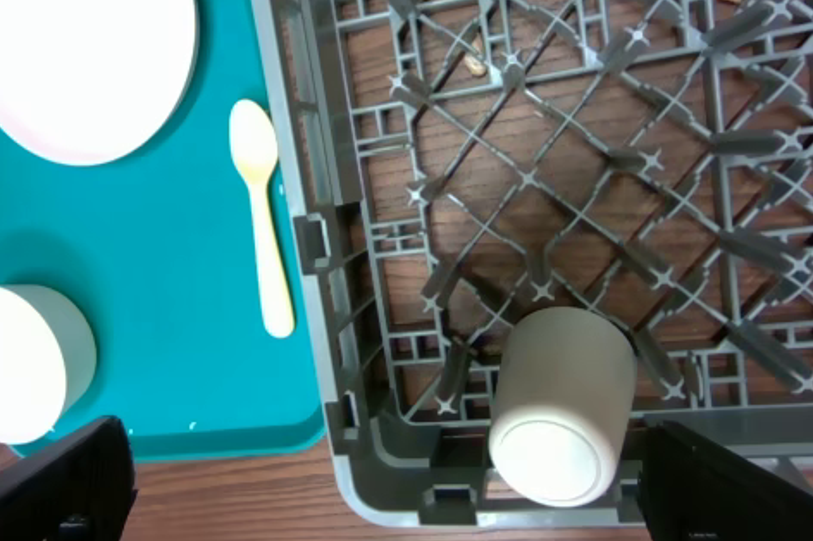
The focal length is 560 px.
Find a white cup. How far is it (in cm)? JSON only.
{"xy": [564, 400], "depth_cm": 24.8}
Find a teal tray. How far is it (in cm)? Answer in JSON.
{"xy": [123, 231], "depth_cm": 41.0}
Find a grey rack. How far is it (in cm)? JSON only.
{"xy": [717, 214], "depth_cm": 30.9}
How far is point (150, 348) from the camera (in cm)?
42.2
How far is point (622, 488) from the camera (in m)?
0.27
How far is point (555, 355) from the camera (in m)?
0.28
